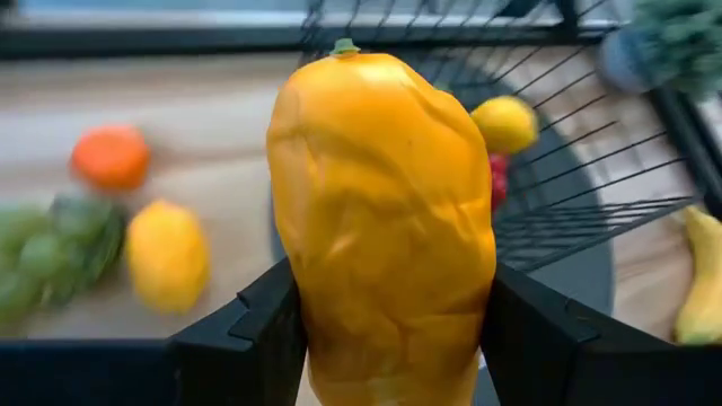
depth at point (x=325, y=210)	8 cm
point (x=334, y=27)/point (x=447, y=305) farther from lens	point (x=334, y=27)
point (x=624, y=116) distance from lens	49 cm
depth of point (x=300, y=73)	8 cm
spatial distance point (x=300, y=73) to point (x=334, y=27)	30 cm
